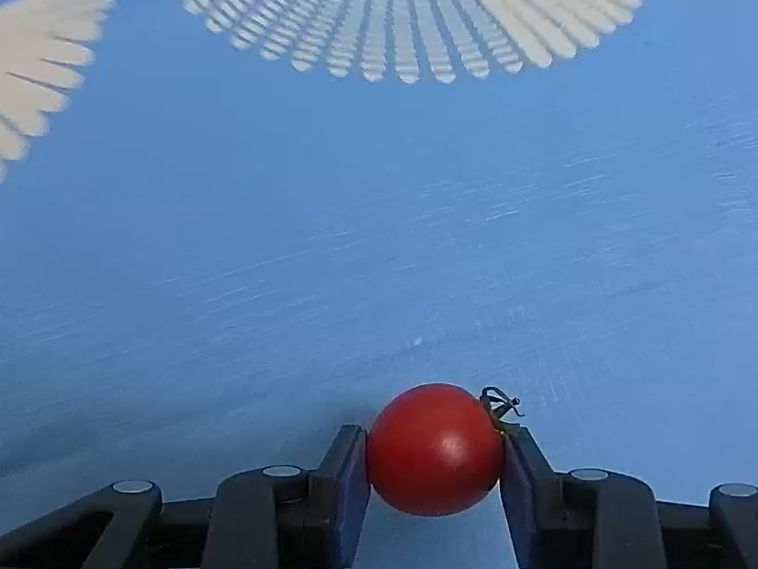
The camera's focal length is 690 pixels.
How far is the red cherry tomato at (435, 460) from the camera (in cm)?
14.7
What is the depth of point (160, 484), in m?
0.195
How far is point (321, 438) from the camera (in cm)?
20.6
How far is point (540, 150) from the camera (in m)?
0.265
